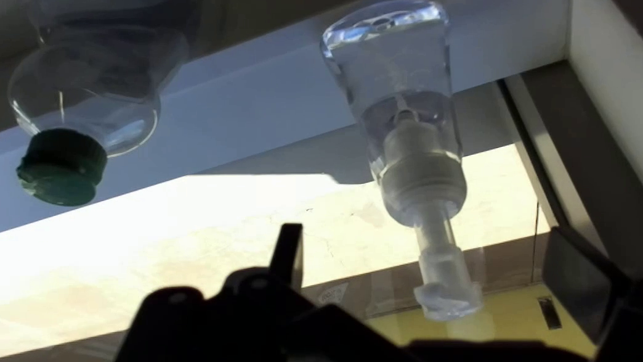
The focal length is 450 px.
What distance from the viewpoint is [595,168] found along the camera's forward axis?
274mm

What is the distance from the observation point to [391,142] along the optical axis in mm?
238

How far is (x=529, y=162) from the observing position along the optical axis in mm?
369

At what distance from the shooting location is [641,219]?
0.809 feet

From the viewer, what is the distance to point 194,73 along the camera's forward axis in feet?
1.013

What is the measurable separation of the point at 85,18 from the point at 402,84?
16.6cm

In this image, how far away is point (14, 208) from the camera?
42.0cm

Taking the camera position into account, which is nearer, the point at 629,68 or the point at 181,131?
the point at 629,68

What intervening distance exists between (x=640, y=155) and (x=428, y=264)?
0.150 metres

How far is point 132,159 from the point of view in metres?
0.387

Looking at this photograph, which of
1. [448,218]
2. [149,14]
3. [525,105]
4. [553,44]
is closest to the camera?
[448,218]

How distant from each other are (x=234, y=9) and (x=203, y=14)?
0.083ft

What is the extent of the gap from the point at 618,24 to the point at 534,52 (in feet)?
0.272

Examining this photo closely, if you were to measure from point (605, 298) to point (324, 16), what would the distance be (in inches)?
8.69

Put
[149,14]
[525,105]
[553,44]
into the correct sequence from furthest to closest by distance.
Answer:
[525,105] → [553,44] → [149,14]

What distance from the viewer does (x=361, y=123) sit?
0.266 m

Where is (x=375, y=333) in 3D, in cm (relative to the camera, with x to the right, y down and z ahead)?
(1.1, 3.0, 8.9)

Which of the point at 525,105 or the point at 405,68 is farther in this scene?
the point at 525,105

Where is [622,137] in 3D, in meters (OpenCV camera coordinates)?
(0.181, -0.026, 0.266)

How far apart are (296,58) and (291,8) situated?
0.031 metres

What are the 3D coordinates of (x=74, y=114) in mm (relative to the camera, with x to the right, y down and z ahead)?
(-111, -30, 210)

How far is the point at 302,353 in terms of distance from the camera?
0.090 m

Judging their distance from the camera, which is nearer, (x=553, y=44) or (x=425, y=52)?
(x=425, y=52)
